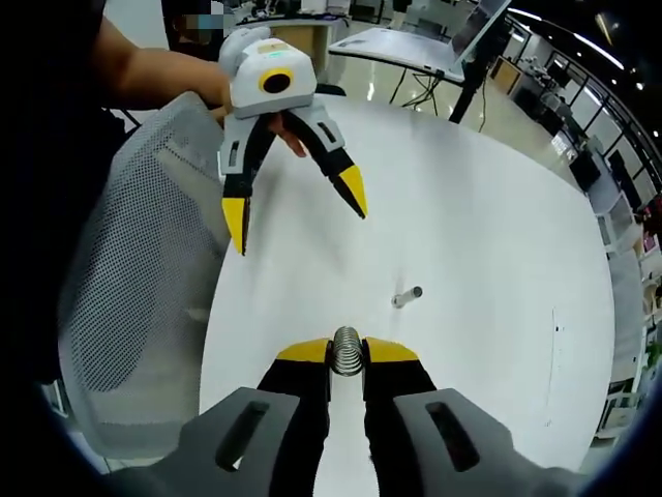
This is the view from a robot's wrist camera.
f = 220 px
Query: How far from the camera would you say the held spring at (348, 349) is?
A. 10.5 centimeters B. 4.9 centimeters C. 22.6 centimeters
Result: A
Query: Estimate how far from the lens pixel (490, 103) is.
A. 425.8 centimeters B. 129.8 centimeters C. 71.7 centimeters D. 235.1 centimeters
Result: D
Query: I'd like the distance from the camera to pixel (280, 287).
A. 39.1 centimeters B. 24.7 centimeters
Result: B
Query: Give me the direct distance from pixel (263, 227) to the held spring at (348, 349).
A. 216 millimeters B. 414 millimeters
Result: A
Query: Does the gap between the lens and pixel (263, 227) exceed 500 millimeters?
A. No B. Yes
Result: A
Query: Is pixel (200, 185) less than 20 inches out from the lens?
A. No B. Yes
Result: B
